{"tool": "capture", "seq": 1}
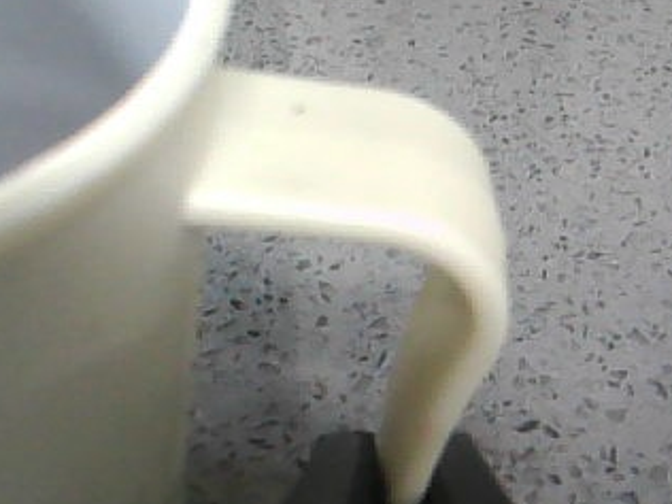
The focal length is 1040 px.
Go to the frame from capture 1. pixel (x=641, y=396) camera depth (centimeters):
17
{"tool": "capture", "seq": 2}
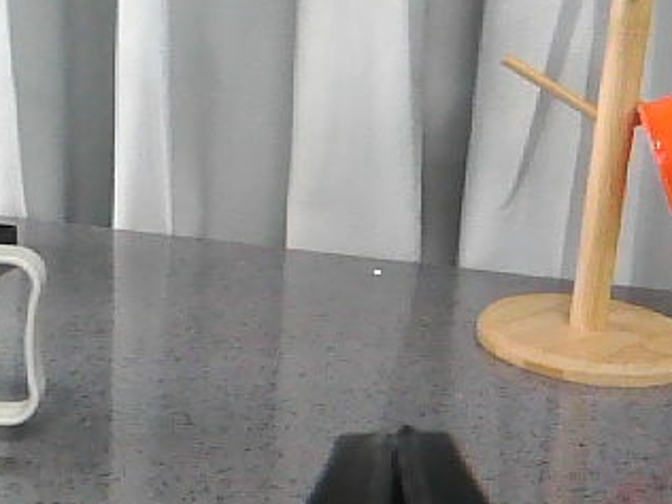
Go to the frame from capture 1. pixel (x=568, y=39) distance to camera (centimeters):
25
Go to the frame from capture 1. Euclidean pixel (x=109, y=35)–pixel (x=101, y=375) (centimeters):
4
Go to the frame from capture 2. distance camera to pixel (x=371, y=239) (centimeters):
79
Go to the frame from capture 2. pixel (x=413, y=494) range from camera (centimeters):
10
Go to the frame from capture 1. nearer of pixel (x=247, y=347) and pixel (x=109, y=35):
pixel (x=109, y=35)
